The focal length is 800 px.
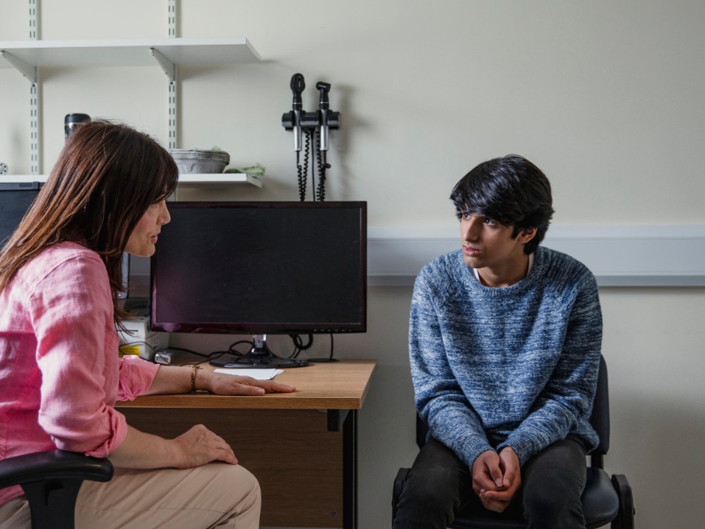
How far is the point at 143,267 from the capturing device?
2.36 metres

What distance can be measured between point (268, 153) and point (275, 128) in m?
0.08

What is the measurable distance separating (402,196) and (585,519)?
1060mm

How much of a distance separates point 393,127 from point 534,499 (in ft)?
3.84

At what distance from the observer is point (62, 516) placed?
4.03ft

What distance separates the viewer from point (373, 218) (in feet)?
7.77

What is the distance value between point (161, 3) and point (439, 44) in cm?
84

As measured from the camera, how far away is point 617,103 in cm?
230

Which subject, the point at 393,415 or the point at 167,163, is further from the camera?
the point at 393,415

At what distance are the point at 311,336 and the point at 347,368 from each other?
254mm

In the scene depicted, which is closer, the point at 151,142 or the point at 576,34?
the point at 151,142

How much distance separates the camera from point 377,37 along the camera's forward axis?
2.35 meters

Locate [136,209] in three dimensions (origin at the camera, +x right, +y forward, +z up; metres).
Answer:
(-0.37, 1.36, 0.09)

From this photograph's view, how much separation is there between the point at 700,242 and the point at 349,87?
1.07m

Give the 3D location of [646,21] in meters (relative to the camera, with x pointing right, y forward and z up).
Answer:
(0.82, 2.29, 0.68)

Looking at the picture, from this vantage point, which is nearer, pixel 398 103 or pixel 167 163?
pixel 167 163

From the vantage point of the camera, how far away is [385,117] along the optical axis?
2.36 meters

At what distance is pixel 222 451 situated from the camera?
1.44 metres

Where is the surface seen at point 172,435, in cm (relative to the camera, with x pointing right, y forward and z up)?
(-50, 220, -47)

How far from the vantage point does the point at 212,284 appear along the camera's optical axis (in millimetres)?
2136

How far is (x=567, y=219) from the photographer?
7.60 feet
